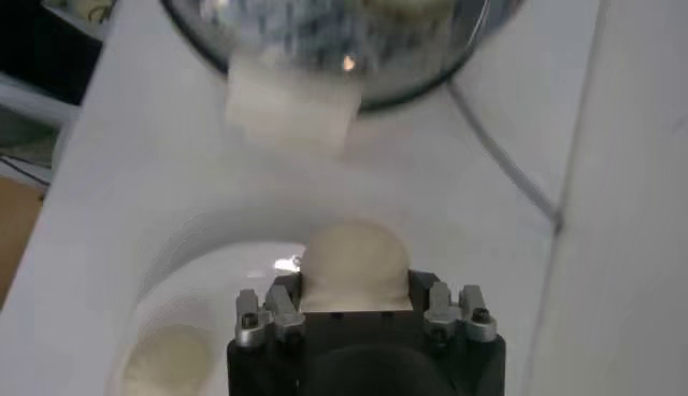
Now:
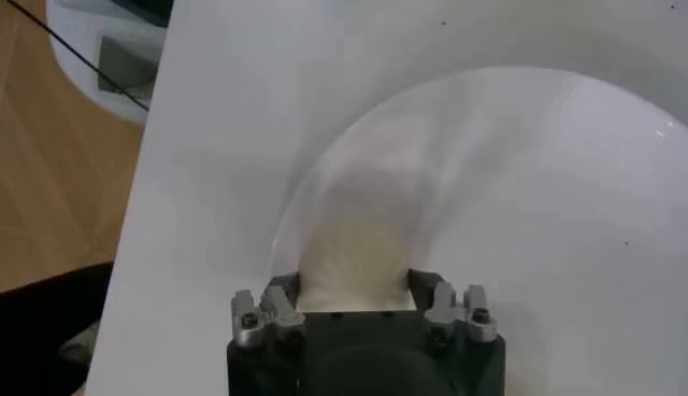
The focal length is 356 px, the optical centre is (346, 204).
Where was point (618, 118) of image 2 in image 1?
hidden
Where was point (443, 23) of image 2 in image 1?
[245, 203]
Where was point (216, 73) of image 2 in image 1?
[85, 223]
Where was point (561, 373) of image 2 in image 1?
out of view
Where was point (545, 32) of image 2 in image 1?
[306, 214]
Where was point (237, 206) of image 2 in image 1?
[92, 317]
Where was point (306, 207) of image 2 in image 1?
[139, 324]
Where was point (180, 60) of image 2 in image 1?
[57, 212]
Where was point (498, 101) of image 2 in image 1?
[268, 260]
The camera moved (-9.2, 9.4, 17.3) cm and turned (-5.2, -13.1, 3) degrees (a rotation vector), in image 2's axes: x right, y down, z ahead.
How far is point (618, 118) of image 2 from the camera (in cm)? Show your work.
In image 1: hidden, so can't triangulate
Depth by eye ~ 22.4 cm
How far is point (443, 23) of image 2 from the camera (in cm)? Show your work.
In image 1: (245, 203)
Lens distortion: small
Without the rotation = (245, 203) rotated by (5.2, 13.1, -3) degrees = (328, 174)
Disparity in y = 174 - 23 = 151 px
Pixels from centre = 174 - 204 = -30 px
Depth = (focal length * move down - pixels from centre * move ahead) / disparity = (356 * 9.4 - (-30) * 17.3) / 151 = (3346.4 - (-519)) / 151 = 3865.4 / 151 = 25.6 cm
